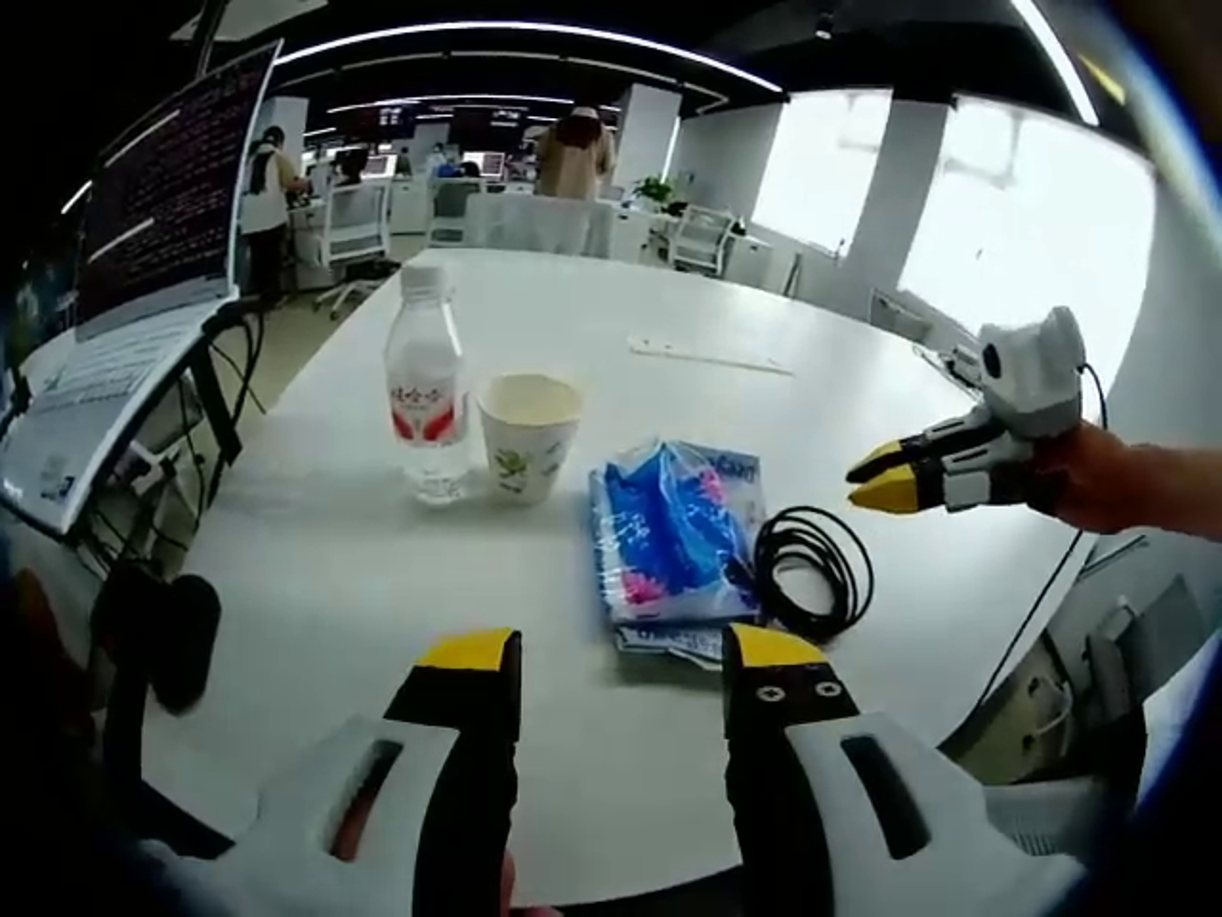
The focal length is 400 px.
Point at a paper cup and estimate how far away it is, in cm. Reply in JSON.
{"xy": [531, 411], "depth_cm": 29.8}
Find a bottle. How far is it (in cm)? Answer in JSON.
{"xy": [426, 381], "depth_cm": 21.5}
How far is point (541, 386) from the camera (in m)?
0.296
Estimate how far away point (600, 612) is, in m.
0.245
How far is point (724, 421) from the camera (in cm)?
46.2
